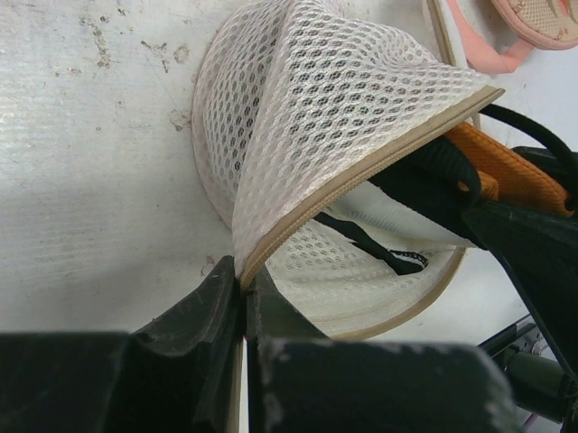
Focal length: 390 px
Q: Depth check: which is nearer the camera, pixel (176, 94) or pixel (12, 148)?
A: pixel (12, 148)
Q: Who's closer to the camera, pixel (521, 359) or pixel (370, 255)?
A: pixel (370, 255)
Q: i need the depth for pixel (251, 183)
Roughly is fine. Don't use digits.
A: one hundred nineteen millimetres
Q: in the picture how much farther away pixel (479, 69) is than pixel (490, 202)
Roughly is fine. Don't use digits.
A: two hundred twenty-six millimetres
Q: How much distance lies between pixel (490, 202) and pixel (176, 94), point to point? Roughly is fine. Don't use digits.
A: one hundred forty-six millimetres
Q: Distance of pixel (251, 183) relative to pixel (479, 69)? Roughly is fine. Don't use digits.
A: three hundred thirty-four millimetres
